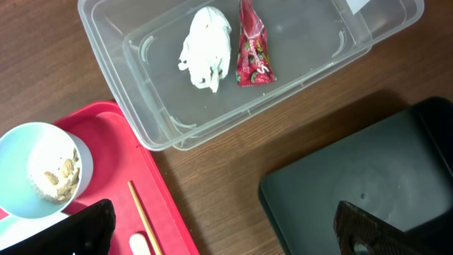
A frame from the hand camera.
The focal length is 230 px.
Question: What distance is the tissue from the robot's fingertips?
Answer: 25.0 cm

